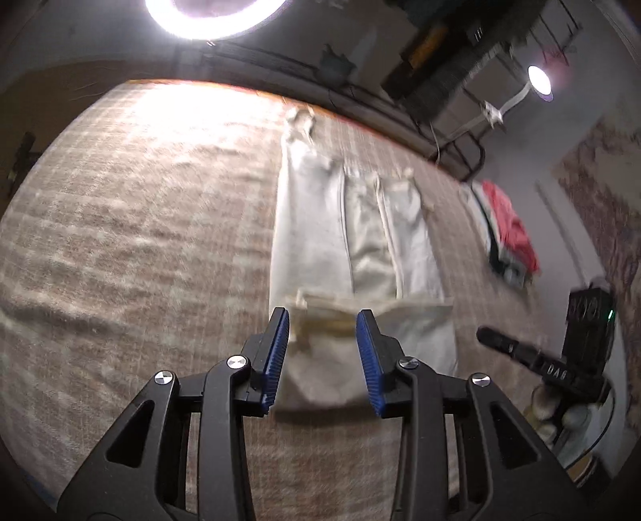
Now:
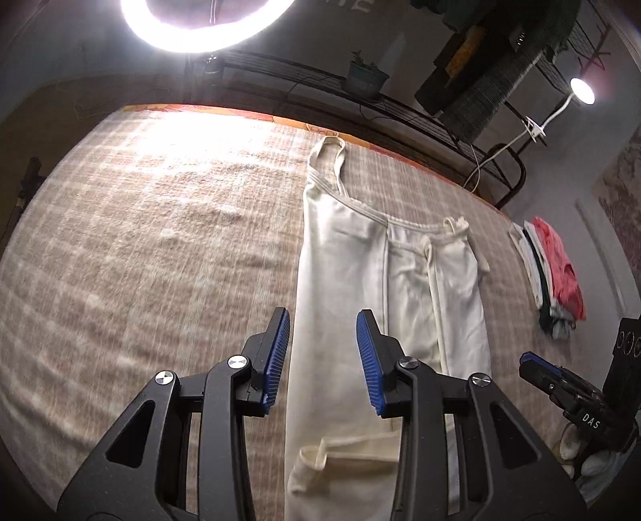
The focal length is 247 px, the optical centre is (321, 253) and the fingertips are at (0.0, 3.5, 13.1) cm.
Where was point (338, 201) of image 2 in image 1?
[308, 146]
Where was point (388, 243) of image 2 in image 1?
[345, 175]
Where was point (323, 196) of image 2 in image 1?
[297, 141]
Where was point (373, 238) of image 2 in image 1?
[333, 169]
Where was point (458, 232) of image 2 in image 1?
[403, 177]
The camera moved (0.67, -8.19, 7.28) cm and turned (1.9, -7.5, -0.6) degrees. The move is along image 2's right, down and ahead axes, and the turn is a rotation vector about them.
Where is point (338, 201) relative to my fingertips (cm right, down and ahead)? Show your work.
In image 1: (308, 146)
Lens distortion: too large to triangulate
Depth ≈ 24.4 cm
Right of the camera = (x − centre x) × depth ÷ focal length = (338 − 321) × 24.4 ÷ 247 = 1.7 cm
Down from the camera = (y − centre y) × depth ÷ focal length = (201 − 253) × 24.4 ÷ 247 = -5.1 cm
Offset = (right, down, depth) − fingertips = (1.7, -5.1, 24.4) − (0.0, 3.5, 13.1) = (1.7, -8.6, 11.3) cm
Between the fingers? no
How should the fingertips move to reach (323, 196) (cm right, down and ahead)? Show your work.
In image 1: (297, 141)
Lens distortion: too large to triangulate
Depth ≈ 24.8 cm
Right of the camera = (x − centre x) × depth ÷ focal length = (323 − 321) × 24.8 ÷ 247 = 0.2 cm
Down from the camera = (y − centre y) × depth ÷ focal length = (196 − 253) × 24.8 ÷ 247 = -5.7 cm
Offset = (right, down, depth) − fingertips = (0.2, -5.7, 24.8) − (0.0, 3.5, 13.1) = (0.2, -9.2, 11.7) cm
Between the fingers? no
